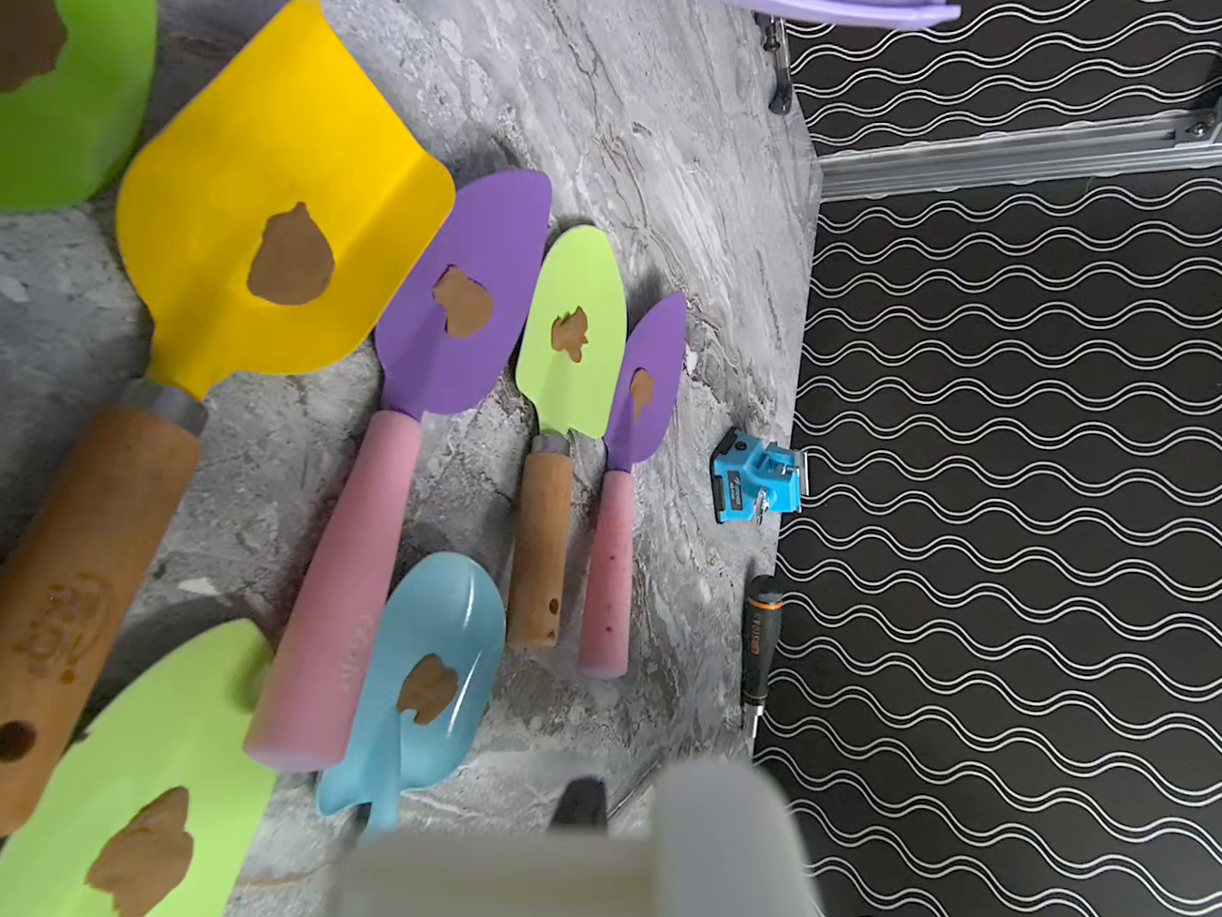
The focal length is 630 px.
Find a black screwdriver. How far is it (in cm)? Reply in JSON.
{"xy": [765, 588], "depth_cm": 60.4}
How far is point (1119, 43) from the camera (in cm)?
56.0
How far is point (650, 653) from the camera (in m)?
0.434
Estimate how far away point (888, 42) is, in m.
0.607
